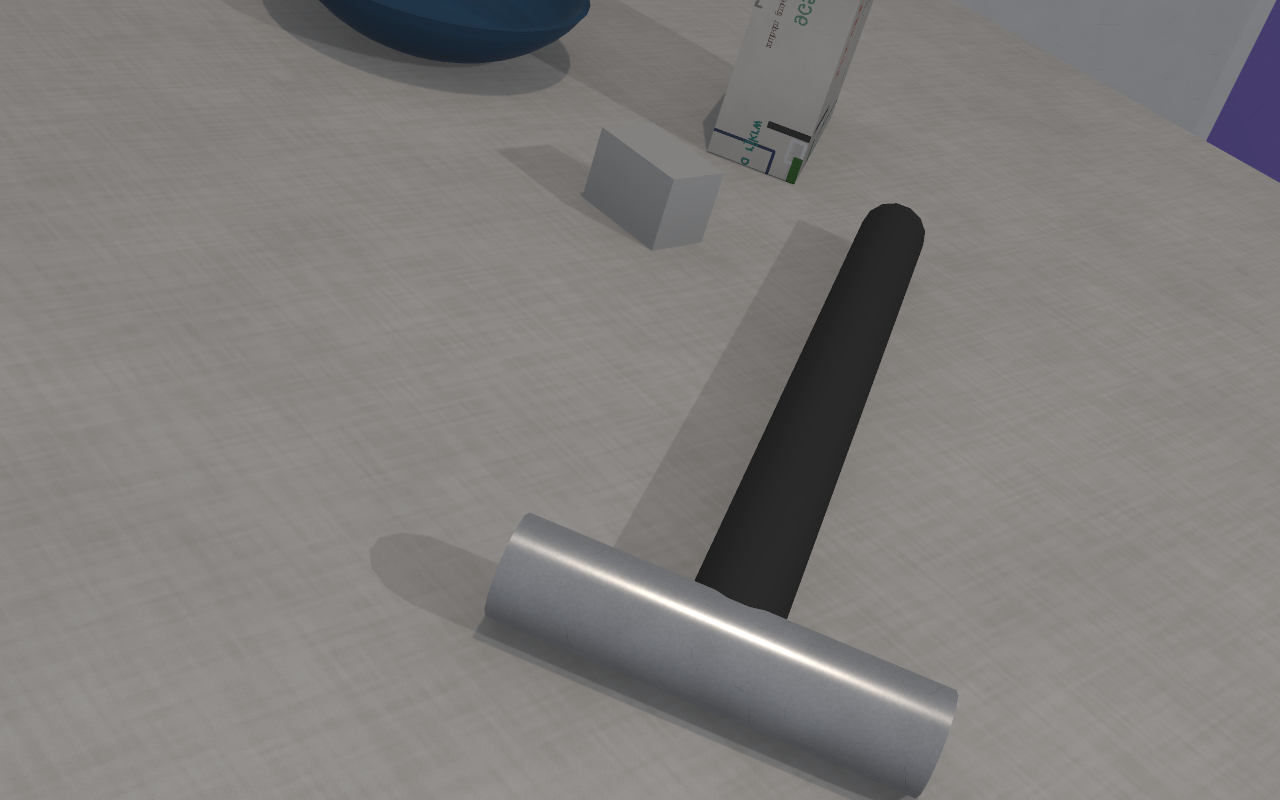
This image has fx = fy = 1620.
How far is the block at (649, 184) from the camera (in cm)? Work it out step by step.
Real span ≈ 4.9 cm
Edges: (597, 147), (706, 224)
Span in the image = sqrt((706 - 597)^2 + (224 - 147)^2) = 133 px
Distance from the camera = focal length * real span / span in the image = 1620 * 4.9 / 133 = 59.7 cm
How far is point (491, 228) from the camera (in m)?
0.565
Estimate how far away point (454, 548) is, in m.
0.412
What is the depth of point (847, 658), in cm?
37.6
